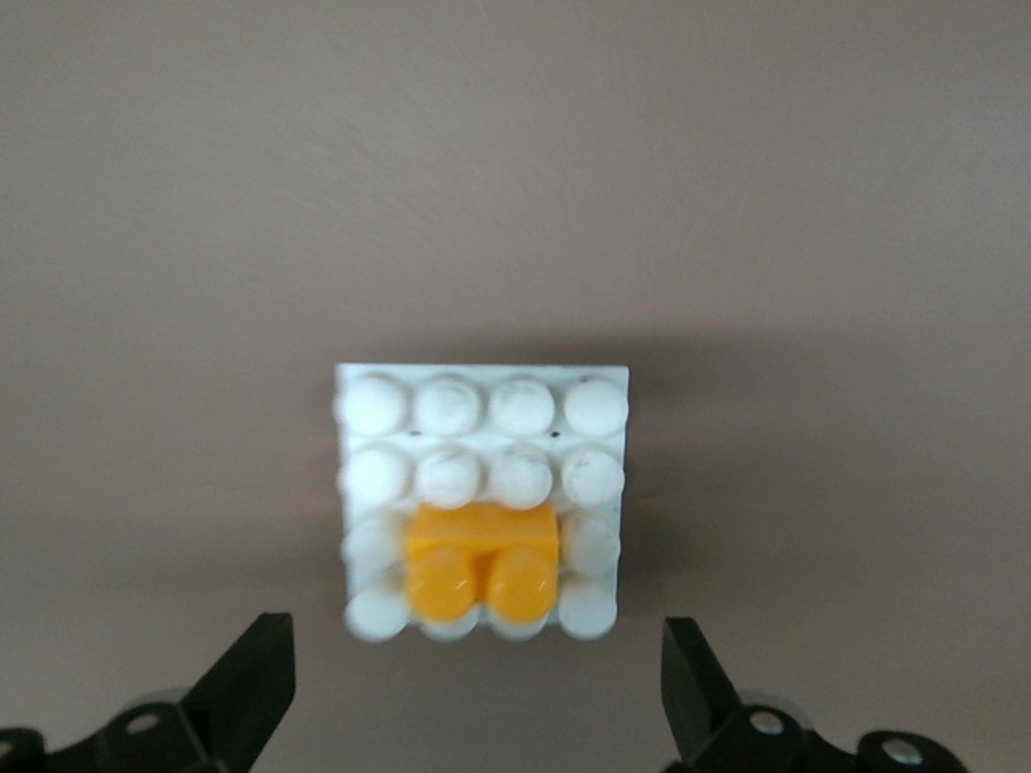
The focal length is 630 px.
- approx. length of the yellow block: 6.1 cm.
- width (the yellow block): 4.3 cm.
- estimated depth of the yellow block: 25.3 cm.
